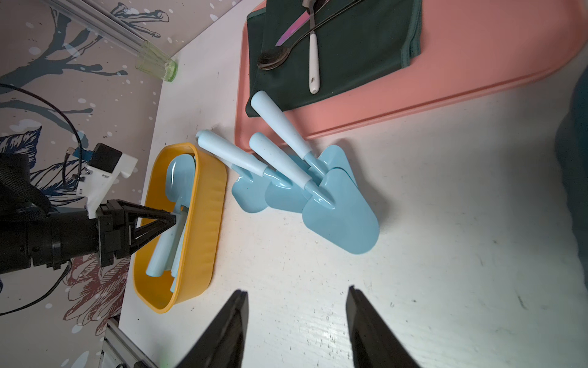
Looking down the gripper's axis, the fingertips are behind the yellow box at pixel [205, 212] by 8.0 inches.
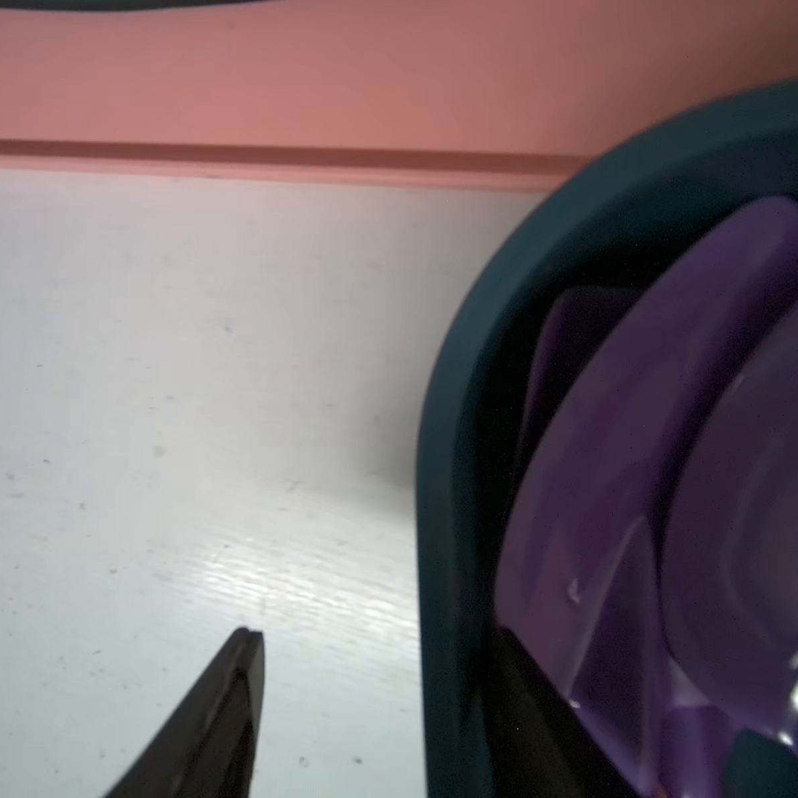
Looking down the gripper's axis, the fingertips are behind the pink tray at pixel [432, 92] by 3.3 inches.
